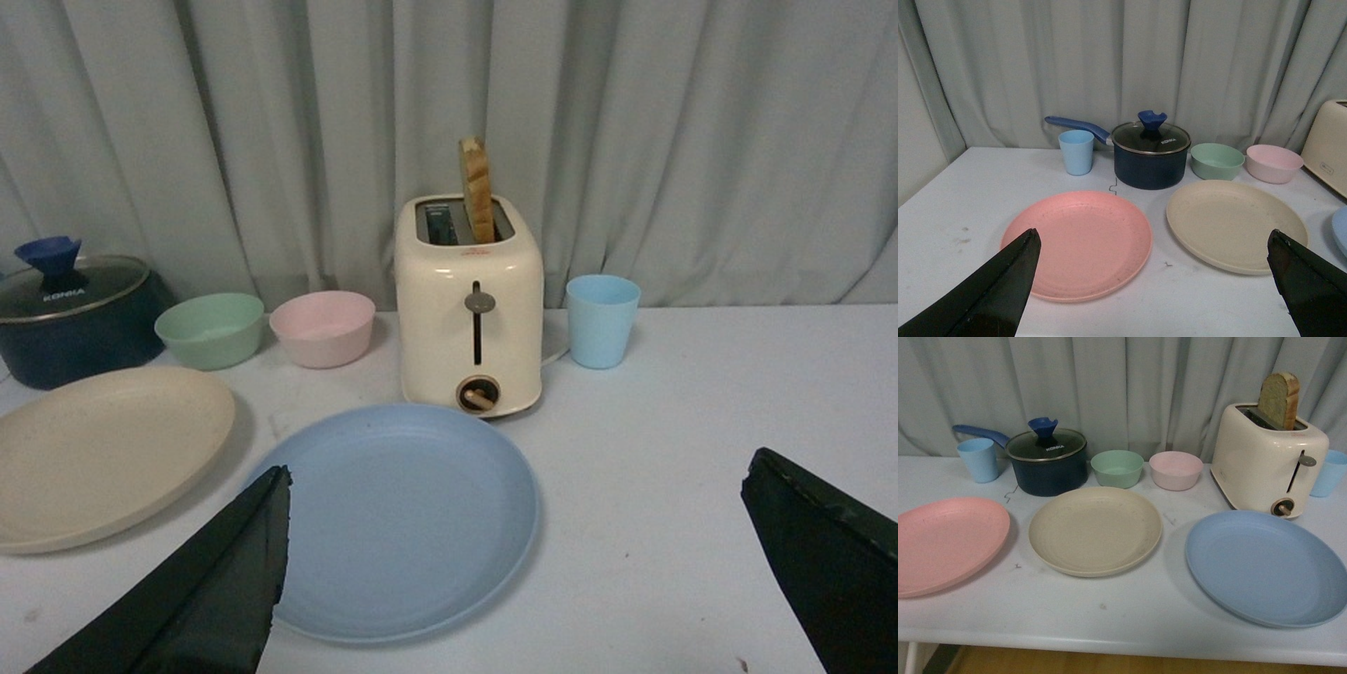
Q1. fingertips to the blue plate at [401, 518], forward component along the tool axis only?
A1. 0.224 m.

Q2. Please report the left/right offset of the blue plate at [401, 518] from the gripper.
A2. 0.045 m left.

Q3. Where is the blue plate at [401, 518] vertically relative to where my hand is pointing, in the wrist camera image?
A3. 0.256 m down.

